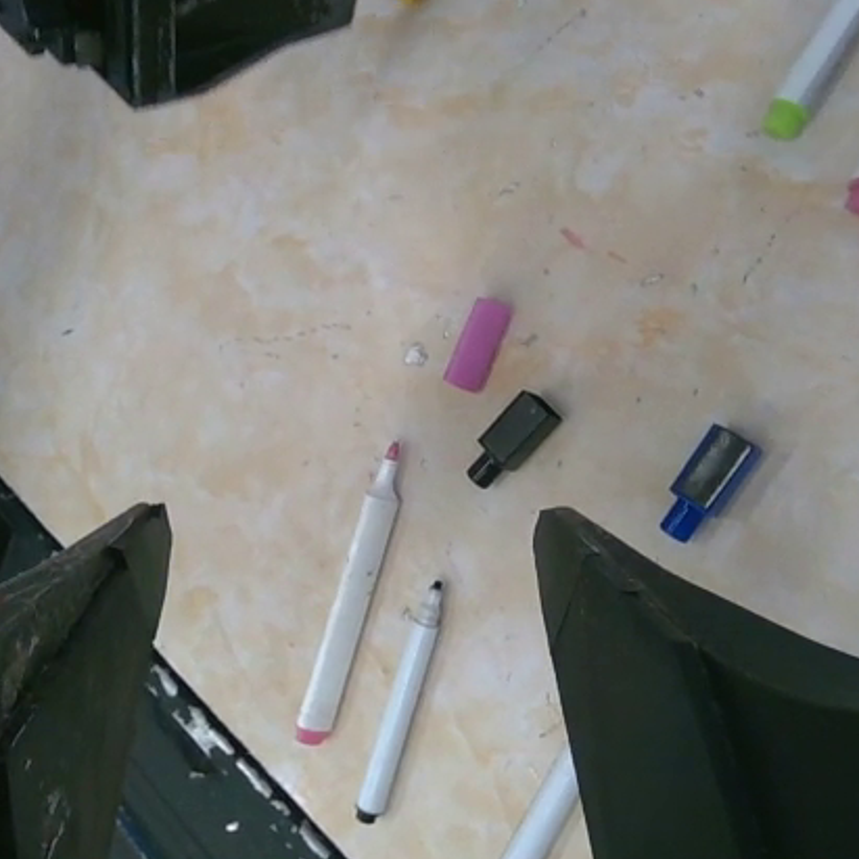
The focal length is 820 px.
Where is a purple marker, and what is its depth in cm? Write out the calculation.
Position in the image: (490, 320)
Edge pixels: (461, 387), (496, 299)
Size in the image = sqrt((496 - 461)**2 + (387 - 299)**2) = 95 px
Real size ~ 3.1 cm
Depth = focal length * real size / size in the image = 820 * 3.1 / 95 = 26.8 cm
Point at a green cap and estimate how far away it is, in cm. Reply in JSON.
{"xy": [786, 118], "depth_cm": 22.4}
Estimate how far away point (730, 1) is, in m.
0.244
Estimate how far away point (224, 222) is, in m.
0.357
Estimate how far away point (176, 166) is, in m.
0.380
